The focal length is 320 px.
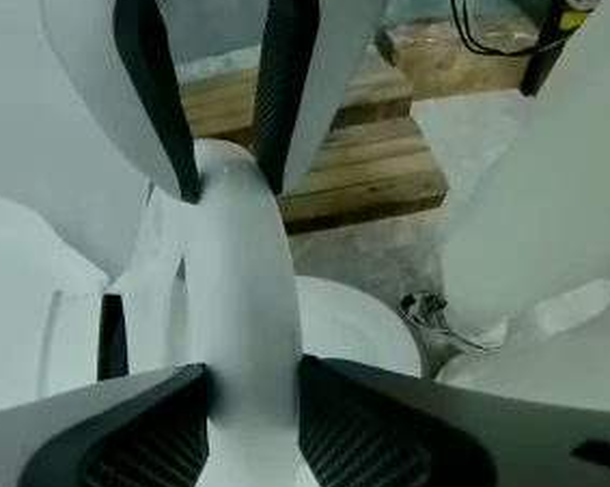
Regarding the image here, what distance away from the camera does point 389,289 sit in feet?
3.213

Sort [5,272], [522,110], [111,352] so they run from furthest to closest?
[522,110] → [111,352] → [5,272]

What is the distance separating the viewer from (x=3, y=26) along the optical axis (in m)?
0.400

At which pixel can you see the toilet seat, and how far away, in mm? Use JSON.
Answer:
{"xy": [246, 281], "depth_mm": 104}

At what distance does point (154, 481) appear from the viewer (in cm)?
6.4

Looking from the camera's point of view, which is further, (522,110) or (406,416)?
(522,110)

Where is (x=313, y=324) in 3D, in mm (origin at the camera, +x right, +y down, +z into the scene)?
(18, 150, 610)

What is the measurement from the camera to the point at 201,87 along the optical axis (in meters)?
1.173

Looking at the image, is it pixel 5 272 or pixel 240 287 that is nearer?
pixel 240 287

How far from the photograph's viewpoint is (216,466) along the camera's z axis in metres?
0.094

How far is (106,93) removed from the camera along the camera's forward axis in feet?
0.241

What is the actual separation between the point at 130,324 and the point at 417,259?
82.7 centimetres

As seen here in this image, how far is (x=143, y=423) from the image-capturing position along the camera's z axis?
0.202ft

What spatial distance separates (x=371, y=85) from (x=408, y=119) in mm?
184

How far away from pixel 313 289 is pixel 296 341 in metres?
0.482

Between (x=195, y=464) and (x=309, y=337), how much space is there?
21.15 inches

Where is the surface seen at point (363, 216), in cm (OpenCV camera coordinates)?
(18.8, -8.5, 105.6)

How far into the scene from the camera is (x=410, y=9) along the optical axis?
1.162m
